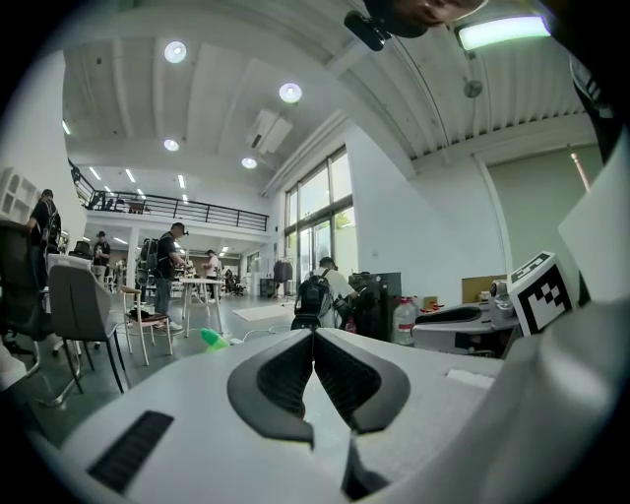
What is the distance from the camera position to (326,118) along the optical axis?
3.453 metres

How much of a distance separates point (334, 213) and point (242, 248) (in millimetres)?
4891

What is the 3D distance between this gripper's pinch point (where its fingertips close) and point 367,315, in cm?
188.6

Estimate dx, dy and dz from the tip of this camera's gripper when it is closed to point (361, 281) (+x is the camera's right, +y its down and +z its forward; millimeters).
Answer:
(614, 318, 1743)

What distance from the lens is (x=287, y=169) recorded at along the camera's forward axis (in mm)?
4881

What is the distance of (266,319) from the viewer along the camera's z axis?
262.2 centimetres

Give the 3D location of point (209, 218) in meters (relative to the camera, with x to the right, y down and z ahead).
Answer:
(-3.990, -1.316, 4.940)

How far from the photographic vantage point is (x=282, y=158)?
504.7 centimetres

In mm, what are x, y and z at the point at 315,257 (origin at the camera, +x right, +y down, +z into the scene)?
(54, 146, 4276)

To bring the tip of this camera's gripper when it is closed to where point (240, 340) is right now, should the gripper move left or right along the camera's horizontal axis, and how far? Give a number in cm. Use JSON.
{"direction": "left", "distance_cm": 94.4}

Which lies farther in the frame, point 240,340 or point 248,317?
point 248,317

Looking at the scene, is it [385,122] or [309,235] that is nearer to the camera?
[385,122]

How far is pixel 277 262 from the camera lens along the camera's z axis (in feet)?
16.131

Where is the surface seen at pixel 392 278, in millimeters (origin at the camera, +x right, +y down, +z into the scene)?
(955, 313, 1672)

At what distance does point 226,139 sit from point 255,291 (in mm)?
5831

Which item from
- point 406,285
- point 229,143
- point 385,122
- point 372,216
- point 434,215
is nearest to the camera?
point 385,122

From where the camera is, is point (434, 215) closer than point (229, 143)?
Yes

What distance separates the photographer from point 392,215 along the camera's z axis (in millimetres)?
2289

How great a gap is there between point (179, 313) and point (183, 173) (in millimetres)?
5182

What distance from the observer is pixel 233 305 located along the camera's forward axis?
369.2 cm

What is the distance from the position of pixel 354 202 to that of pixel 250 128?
4266mm

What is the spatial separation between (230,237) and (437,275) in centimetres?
614.6

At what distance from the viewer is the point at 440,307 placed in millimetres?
1320

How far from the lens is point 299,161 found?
456.2 cm

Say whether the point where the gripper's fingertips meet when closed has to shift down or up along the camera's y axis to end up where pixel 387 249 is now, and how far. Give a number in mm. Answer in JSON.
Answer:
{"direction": "up", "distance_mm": 101}

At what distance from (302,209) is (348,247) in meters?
2.404

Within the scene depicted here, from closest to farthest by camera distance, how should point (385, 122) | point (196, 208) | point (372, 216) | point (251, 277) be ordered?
point (385, 122) → point (372, 216) → point (196, 208) → point (251, 277)
